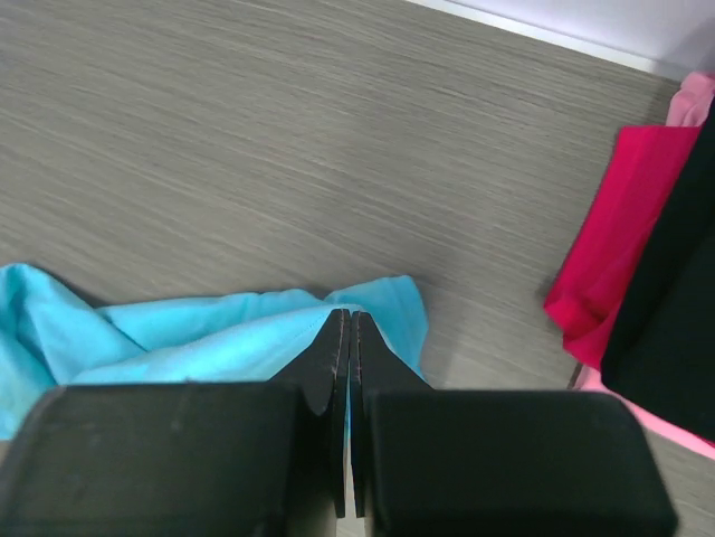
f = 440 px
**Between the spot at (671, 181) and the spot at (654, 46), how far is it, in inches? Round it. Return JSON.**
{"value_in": 4}

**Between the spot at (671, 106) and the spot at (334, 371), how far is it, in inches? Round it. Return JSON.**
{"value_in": 13}

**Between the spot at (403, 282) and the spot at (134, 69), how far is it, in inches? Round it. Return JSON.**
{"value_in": 12}

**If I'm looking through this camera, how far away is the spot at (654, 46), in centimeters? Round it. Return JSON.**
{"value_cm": 30}

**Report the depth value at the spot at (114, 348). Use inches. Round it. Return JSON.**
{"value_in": 14}

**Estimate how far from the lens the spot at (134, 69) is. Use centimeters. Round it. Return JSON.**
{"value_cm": 39}

